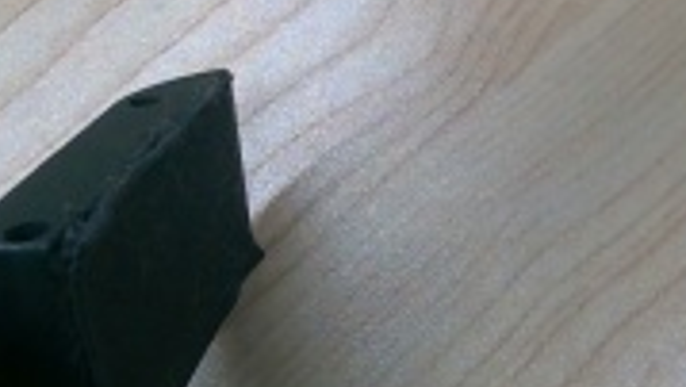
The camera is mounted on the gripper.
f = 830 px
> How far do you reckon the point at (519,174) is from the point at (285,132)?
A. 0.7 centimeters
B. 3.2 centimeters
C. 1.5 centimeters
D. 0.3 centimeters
B.
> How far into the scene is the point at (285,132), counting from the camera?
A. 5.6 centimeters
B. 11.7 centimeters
B.
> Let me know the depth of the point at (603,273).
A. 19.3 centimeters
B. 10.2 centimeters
B.
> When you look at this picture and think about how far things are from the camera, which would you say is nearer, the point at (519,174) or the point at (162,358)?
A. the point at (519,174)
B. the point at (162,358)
B.
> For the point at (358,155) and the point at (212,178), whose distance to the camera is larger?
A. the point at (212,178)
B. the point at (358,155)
B.
